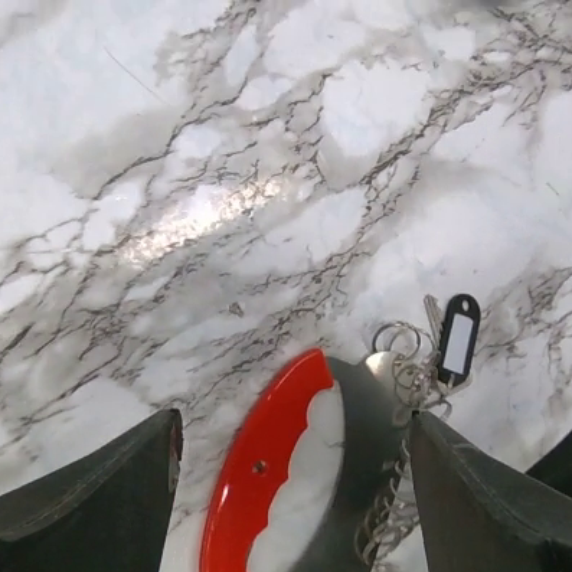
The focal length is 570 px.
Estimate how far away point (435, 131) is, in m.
0.288
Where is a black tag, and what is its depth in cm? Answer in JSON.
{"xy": [456, 339], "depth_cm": 29.7}
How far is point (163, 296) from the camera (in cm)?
23.3
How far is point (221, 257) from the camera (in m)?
0.243
